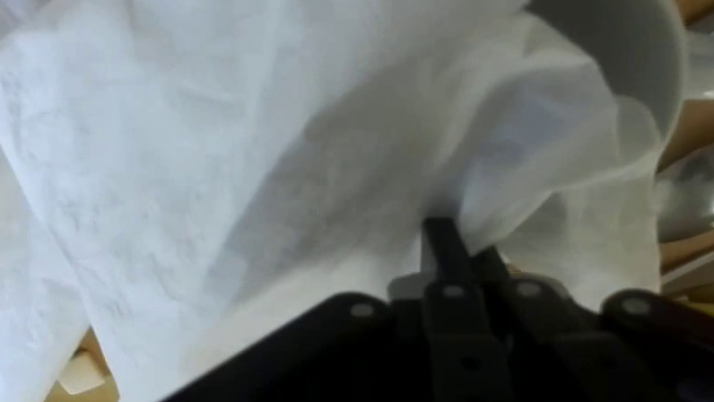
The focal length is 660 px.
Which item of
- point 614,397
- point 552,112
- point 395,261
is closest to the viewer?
point 614,397

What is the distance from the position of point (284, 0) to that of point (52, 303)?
0.603 feet

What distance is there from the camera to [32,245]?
0.838ft

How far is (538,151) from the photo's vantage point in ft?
0.489

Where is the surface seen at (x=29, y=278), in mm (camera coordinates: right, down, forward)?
(-131, 31, 261)

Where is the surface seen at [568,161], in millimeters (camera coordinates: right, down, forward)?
(48, -9, 151)

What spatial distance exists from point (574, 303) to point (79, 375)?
25.2cm

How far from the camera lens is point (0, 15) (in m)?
0.224

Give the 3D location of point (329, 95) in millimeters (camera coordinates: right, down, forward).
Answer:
(-6, -24, 148)

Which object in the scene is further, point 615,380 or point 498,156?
point 498,156

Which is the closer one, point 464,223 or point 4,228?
point 464,223

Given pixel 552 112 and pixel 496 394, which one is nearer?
pixel 496 394

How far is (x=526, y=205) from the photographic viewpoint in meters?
0.154

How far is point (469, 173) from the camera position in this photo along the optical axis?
0.513ft

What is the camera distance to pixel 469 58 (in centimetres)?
14.8

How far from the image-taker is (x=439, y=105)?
15.1cm

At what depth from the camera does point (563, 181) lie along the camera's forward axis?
0.505ft

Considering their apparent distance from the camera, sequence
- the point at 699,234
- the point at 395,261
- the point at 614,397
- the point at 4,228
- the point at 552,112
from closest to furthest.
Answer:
the point at 614,397, the point at 552,112, the point at 395,261, the point at 4,228, the point at 699,234

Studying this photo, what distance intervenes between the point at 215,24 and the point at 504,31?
0.221 feet

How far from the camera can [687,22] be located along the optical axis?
0.832ft

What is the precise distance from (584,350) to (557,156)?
0.191 feet
